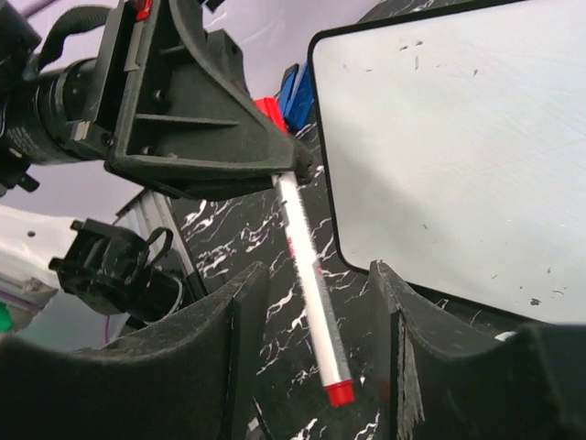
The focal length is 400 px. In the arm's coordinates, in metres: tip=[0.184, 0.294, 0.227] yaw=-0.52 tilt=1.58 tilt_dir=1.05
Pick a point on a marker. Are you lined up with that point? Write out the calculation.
Marker: pixel (324, 332)
Going straight down, the gripper lands at: (329, 283)
Offset right in the image ~ -0.005 m
Offset up in the image ~ -0.018 m
Image right, in the arm's axes = (cos(yaw), sin(yaw)) = (cos(-0.52), sin(-0.52)) = (0.868, -0.497)
Image up, in the arm's axes = (-sin(yaw), cos(yaw)) = (0.497, 0.868)
Move = offset right * image right + offset up * image up = -0.005 * (0.868, -0.497) + (-0.018) * (0.497, 0.868) = (-0.013, -0.013) m
New position = tip + move = (0.184, 0.294) + (-0.013, -0.013) = (0.171, 0.281) m
Distance to move = sqrt((-0.013)**2 + (-0.013)**2) = 0.018 m
Lined up (within 0.02 m)? 0.018 < 0.02, so yes
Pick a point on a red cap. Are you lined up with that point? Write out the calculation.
Red cap: pixel (341, 390)
Going straight down, the gripper lands at: (329, 283)
Offset right in the image ~ -0.003 m
Offset up in the image ~ -0.036 m
Image right, in the arm's axes = (cos(yaw), sin(yaw)) = (cos(-0.52), sin(-0.52)) = (0.868, -0.497)
Image up, in the arm's axes = (-sin(yaw), cos(yaw)) = (0.497, 0.868)
Move = offset right * image right + offset up * image up = -0.003 * (0.868, -0.497) + (-0.036) * (0.497, 0.868) = (-0.020, -0.030) m
New position = tip + move = (0.184, 0.294) + (-0.020, -0.030) = (0.164, 0.264) m
Distance to move = sqrt((-0.020)**2 + (-0.030)**2) = 0.036 m
Lined up (within 0.02 m)? 0.036 >= 0.02, so no
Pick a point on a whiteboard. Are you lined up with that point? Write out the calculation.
Whiteboard: pixel (521, 118)
Going straight down, the gripper lands at: (329, 283)
Offset right in the image ~ 0.098 m
Offset up in the image ~ 0.113 m
Image right, in the arm's axes = (cos(yaw), sin(yaw)) = (cos(-0.52), sin(-0.52)) = (0.868, -0.497)
Image up, in the arm's axes = (-sin(yaw), cos(yaw)) = (0.497, 0.868)
Move = offset right * image right + offset up * image up = 0.098 * (0.868, -0.497) + 0.113 * (0.497, 0.868) = (0.141, 0.049) m
New position = tip + move = (0.184, 0.294) + (0.141, 0.049) = (0.325, 0.343) m
Distance to move = sqrt(0.141**2 + 0.049**2) = 0.149 m
Lined up (within 0.02 m)? 0.149 >= 0.02, so no
